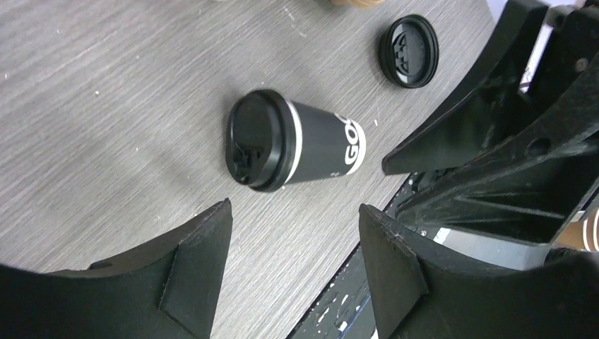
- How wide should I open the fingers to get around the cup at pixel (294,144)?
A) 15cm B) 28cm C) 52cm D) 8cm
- D) 8cm
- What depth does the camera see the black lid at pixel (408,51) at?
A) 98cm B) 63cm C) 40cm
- C) 40cm
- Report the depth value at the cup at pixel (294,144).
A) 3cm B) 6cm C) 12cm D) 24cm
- D) 24cm
